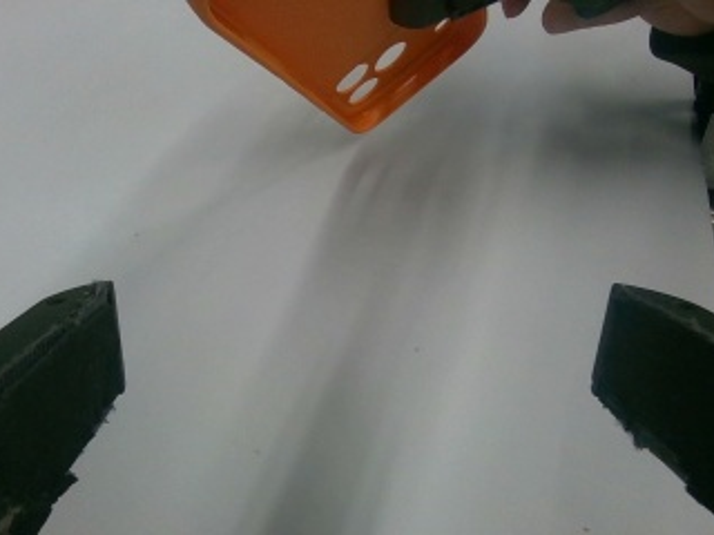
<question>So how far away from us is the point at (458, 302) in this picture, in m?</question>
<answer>Its depth is about 0.211m.</answer>
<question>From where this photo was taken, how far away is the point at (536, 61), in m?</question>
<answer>Looks like 0.341m.</answer>
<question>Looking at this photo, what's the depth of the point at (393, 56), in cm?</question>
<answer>It's 21.6cm away.</answer>
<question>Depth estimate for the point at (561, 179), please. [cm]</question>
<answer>Around 27.2cm.</answer>
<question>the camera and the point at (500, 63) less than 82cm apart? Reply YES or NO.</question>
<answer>YES.</answer>
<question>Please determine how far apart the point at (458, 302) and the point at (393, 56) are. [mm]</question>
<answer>112mm or so.</answer>
